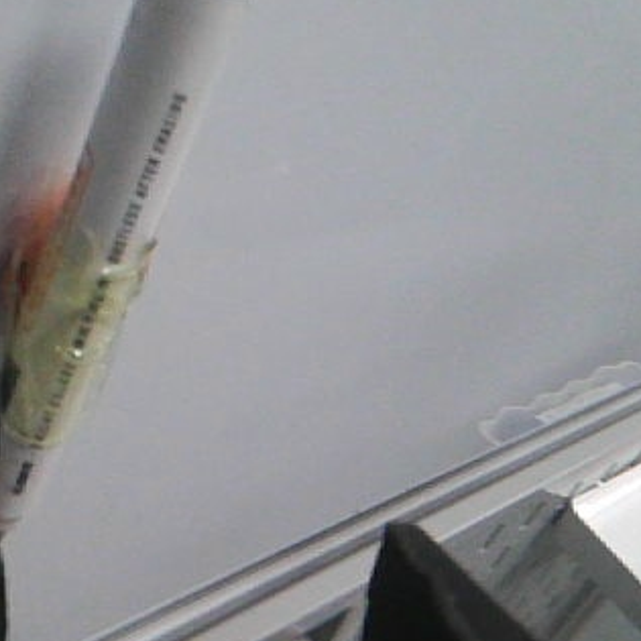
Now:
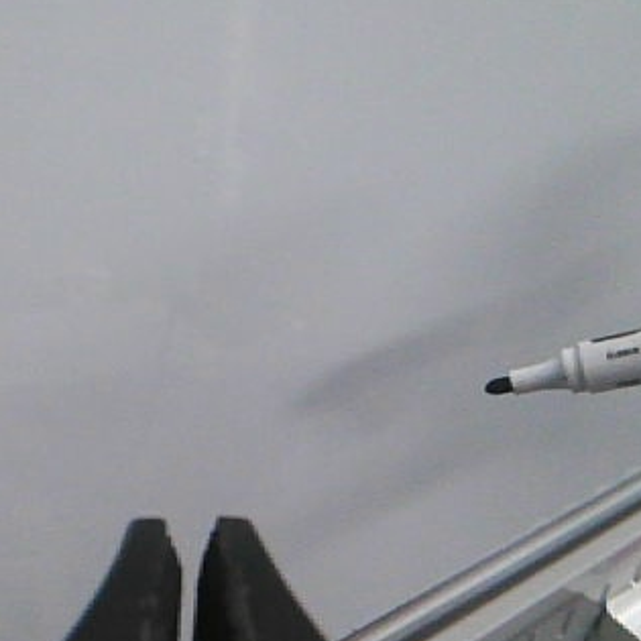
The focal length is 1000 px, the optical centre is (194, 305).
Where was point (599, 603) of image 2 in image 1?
[565, 499]
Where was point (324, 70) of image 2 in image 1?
out of view
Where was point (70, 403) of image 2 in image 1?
hidden
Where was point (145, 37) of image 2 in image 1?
out of view
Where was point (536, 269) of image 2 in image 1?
out of view
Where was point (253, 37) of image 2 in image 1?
out of view
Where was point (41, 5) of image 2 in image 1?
out of view
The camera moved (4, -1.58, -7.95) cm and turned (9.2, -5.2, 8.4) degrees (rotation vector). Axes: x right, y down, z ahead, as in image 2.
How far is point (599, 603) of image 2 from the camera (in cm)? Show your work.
Match in image 1: (565, 499)
Lens distortion: small
With the camera's turn undone = (565, 499) rotated by (-9.2, 5.2, -8.4) degrees = (730, 614)
Shift in x = 730 - 599 = 131 px
Pixels from centre = 730 - 194 = 536 px
Depth = (focal length * move right - pixels from centre * move ahead) / shift = (1000 * 4 - 536 * (-7.95)) / 131 = (4000 - (-4261.2)) / 131 = 8261.2 / 131 = 63.1 cm
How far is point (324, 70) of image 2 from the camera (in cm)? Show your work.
Match in image 1: out of view, so can't triangulate
Depth ≈ 26.5 cm
